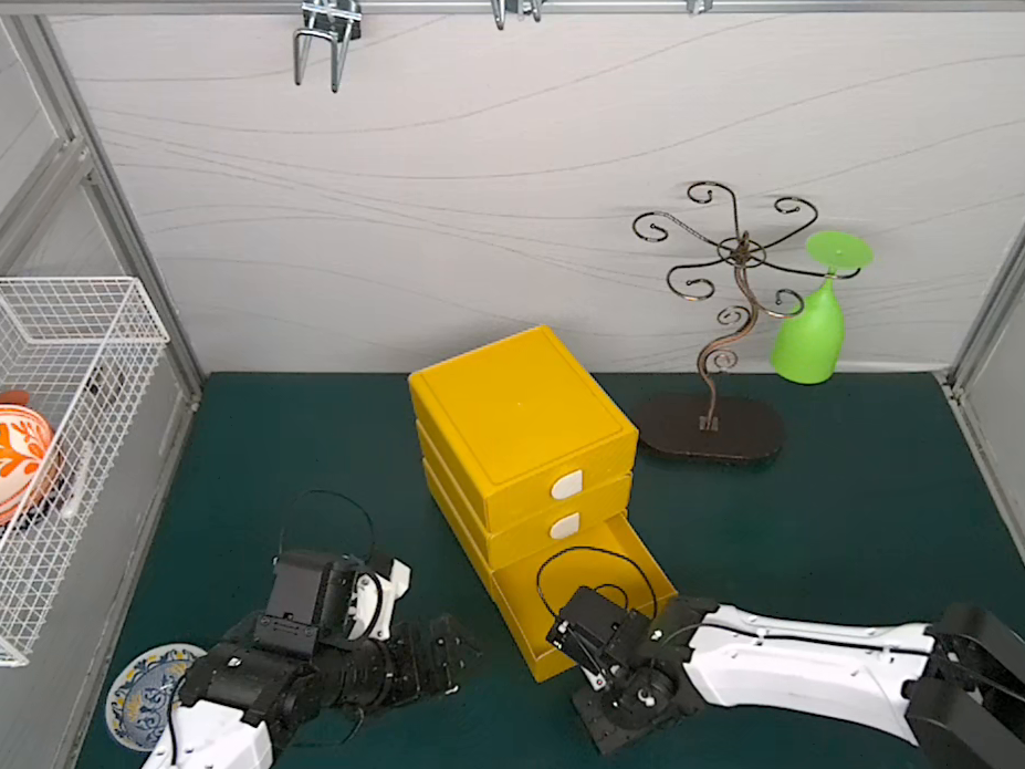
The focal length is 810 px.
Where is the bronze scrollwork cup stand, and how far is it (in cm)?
(702, 427), 115.8 cm
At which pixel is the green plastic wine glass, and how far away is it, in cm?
(806, 345), 97.6 cm
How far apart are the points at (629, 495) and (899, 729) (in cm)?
52.1
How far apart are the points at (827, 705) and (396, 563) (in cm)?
41.9
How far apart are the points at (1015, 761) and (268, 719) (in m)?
0.469
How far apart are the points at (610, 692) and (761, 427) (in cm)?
54.7
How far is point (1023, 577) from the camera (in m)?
1.036
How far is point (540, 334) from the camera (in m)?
0.980
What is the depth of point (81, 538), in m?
0.675
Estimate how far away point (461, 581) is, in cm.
102.1
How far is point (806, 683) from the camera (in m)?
0.543
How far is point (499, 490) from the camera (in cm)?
83.0
